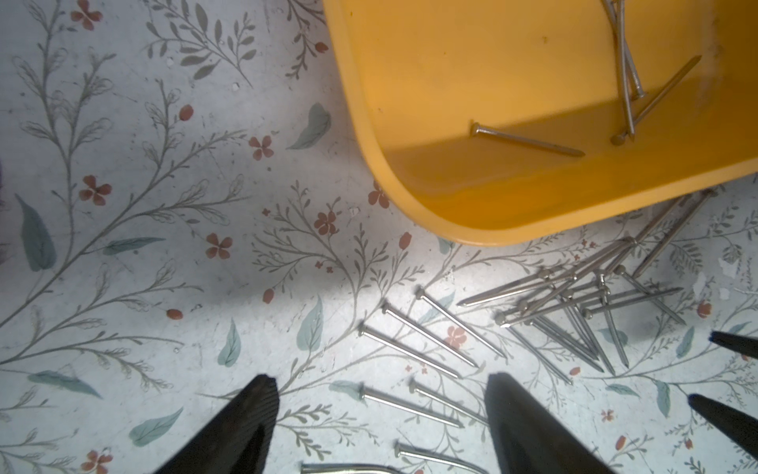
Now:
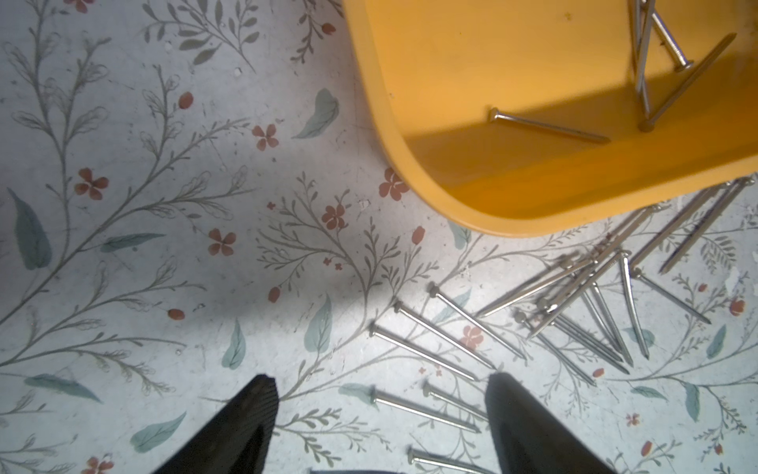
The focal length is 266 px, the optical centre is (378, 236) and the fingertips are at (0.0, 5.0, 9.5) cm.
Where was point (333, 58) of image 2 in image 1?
[325, 74]
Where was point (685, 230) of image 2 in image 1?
[655, 237]
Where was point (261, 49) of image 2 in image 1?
[257, 65]
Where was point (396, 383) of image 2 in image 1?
[383, 380]
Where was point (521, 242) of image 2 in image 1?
[501, 248]
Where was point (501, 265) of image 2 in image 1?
[483, 269]
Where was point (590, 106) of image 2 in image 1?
[566, 122]
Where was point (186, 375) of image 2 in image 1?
[183, 372]
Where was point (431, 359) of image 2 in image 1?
[417, 357]
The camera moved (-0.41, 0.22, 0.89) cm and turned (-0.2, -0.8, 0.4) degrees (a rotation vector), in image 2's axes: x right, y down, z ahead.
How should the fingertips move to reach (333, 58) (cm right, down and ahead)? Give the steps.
Match in image 1: (325, 74)
Lens distortion: small
Corrected for the turn = (325, 74) rotated by (0.2, 0.8, -0.4) degrees = (328, 74)
Disparity in y = 74 - 58 = 16 px
Pixels from centre = 74 - 236 = -162 px
Depth = (focal length * move down - pixels from centre * move ahead) / disparity = (266 * 0.22 - (-162) * 0.89) / 16 = (58.52 - (-144.18)) / 16 = 202.7 / 16 = 12.7 cm
Right of the camera ≈ -2.2 cm
Down from the camera ≈ -8.0 cm
From the fingertips = (right, down, depth) - fingertips = (-2.2, -8.0, 12.7) - (0.0, 5.0, 9.5) = (-2.2, -13.0, 3.2) cm
Is that point where the fingertips would close? no
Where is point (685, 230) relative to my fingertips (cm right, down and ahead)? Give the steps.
Match in image 1: (655, 237)
Lens distortion: small
Corrected for the turn = (655, 237) rotated by (0.2, 0.8, -0.4) degrees = (663, 234)
Disparity in x = 663 - 685 = -22 px
Pixels from centre = 663 - 378 = 285 px
Depth = (focal length * move right - pixels from centre * move ahead) / disparity = (266 * (-0.41) - 285 * 0.89) / (-22) = (-109.06 - 253.65) / (-22) = -362.71 / (-22) = 16.5 cm
Right of the camera = (x - centre x) * depth / focal length = (685 - 378) * 16.5 / 266 = 19.0 cm
Down from the camera = (y - centre y) * depth / focal length = (230 - 236) * 16.5 / 266 = -0.4 cm
From the fingertips = (right, down, depth) - fingertips = (19.0, -0.4, 16.5) - (0.0, 5.0, 9.5) = (19.0, -5.4, 7.0) cm
Is that point where the fingertips would close? no
